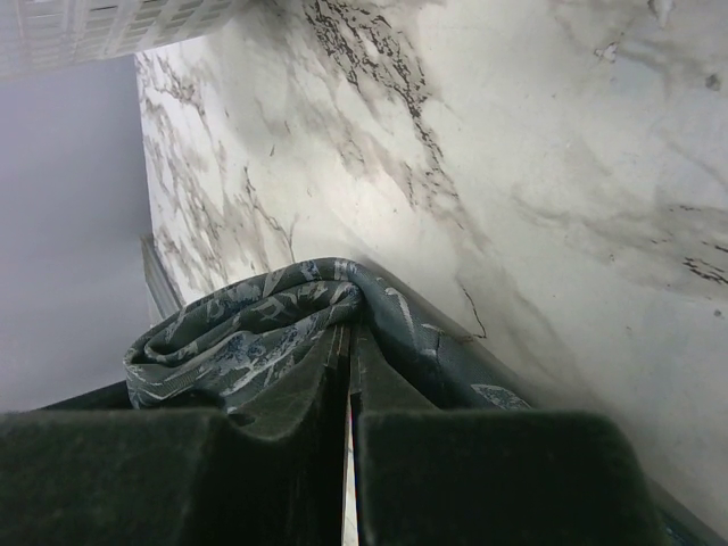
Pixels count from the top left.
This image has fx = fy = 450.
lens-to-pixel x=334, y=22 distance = 13.8 cm.
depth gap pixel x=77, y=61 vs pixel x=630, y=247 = 7.4 cm.
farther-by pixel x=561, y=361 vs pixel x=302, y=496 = 4.2 cm.
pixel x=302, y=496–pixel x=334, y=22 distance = 13.5 cm.
